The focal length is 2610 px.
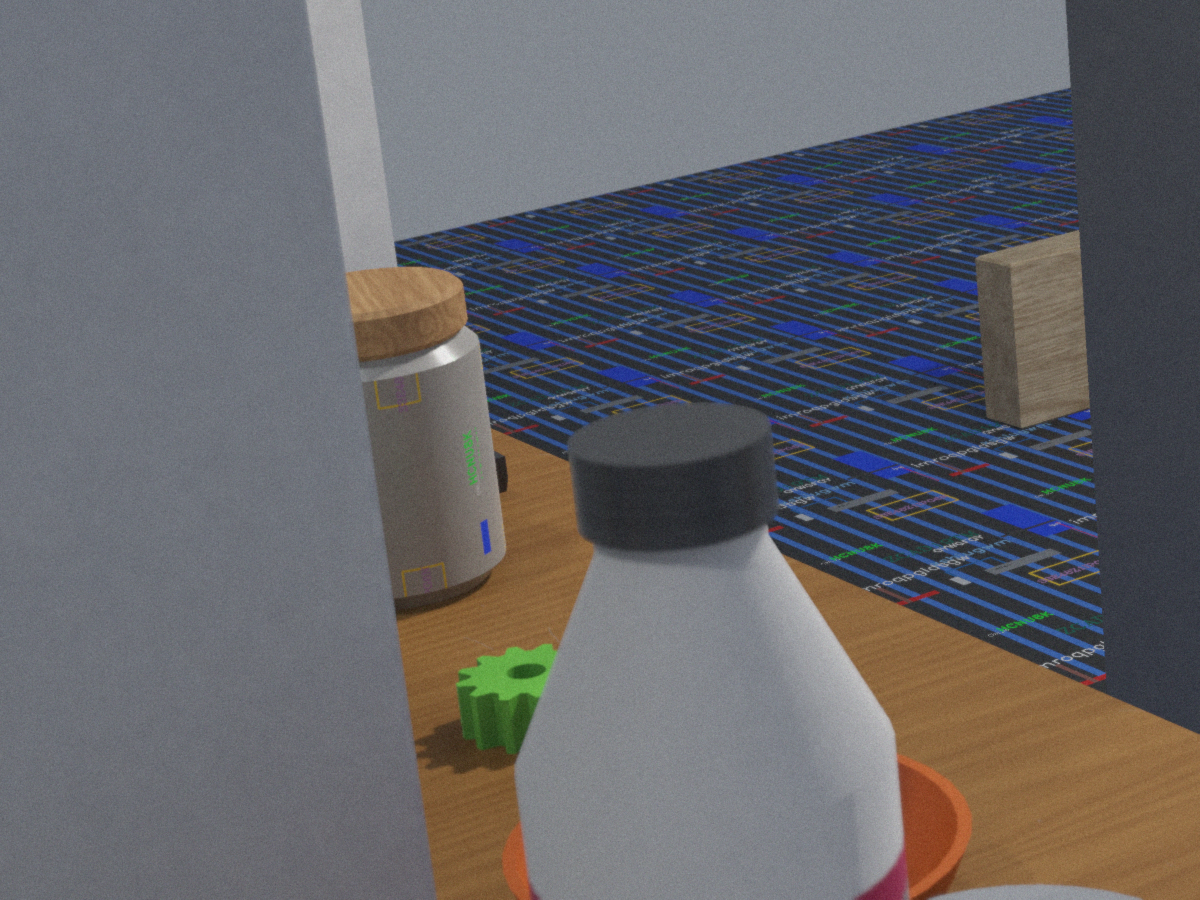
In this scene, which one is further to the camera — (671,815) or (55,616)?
(55,616)

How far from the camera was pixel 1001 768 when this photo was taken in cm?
65.1

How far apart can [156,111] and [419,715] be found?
0.348 meters

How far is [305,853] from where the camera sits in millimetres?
442

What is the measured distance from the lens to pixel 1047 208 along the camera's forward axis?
5.063m

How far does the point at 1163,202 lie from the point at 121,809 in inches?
63.54

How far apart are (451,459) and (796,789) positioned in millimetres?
433

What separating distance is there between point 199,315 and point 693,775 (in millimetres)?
110

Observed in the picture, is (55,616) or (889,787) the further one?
(55,616)

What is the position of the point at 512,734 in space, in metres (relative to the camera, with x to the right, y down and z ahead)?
(-0.023, 0.075, 0.692)

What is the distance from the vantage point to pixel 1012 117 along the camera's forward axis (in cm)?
597.6

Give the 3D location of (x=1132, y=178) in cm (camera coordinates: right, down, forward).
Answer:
(40.1, -20.4, 196.8)

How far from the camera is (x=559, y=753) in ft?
1.258

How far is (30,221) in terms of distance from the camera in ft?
1.312

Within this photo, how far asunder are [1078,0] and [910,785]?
58.24 inches

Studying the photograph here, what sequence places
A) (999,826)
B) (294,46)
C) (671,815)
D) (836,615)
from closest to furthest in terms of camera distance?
(671,815)
(294,46)
(999,826)
(836,615)

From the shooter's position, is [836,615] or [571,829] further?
[836,615]

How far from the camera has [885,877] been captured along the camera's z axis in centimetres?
38.8

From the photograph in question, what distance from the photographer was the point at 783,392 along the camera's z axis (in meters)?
4.065

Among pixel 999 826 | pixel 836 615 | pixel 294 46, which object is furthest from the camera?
pixel 836 615

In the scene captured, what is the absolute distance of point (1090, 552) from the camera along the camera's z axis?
324.3 centimetres

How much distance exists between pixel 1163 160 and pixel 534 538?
118.4 cm

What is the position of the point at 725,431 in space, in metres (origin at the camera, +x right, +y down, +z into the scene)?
(0.018, -0.003, 0.381)
